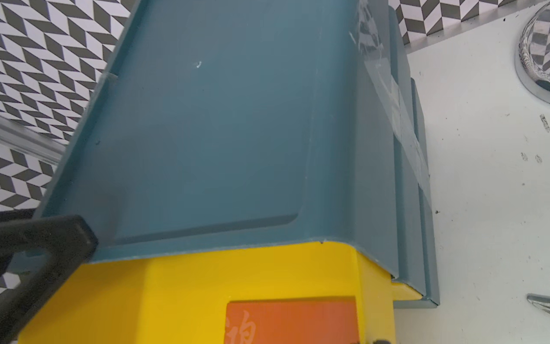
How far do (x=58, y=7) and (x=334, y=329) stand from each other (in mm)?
503

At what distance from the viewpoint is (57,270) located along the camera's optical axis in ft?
0.46

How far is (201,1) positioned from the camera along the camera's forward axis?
0.22m

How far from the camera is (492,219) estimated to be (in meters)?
0.25

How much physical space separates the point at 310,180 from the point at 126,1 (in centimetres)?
43.2

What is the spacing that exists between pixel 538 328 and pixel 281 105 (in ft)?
0.89

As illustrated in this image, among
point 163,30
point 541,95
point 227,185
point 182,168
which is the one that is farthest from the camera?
point 541,95

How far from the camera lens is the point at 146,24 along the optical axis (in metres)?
0.25

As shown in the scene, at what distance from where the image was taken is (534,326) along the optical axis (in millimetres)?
198

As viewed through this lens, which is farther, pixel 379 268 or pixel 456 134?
pixel 456 134

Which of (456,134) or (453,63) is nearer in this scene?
(456,134)

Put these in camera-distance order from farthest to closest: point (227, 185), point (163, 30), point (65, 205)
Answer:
point (163, 30) > point (65, 205) > point (227, 185)

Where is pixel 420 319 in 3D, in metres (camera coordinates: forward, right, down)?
(0.251, 0.139, 0.133)

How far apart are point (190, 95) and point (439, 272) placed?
258 millimetres

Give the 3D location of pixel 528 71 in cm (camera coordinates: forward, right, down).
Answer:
(27.4, 28.2, -10.7)

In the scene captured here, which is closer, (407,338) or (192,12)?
(192,12)

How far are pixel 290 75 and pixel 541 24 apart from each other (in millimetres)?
360

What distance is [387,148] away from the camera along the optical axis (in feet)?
0.44

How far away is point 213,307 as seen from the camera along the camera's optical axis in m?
0.20

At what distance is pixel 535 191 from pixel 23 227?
1.184 feet

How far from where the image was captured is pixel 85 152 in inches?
8.26

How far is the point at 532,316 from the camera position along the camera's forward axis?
201mm

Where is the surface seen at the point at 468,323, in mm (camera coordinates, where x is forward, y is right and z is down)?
(227, 175, 129)
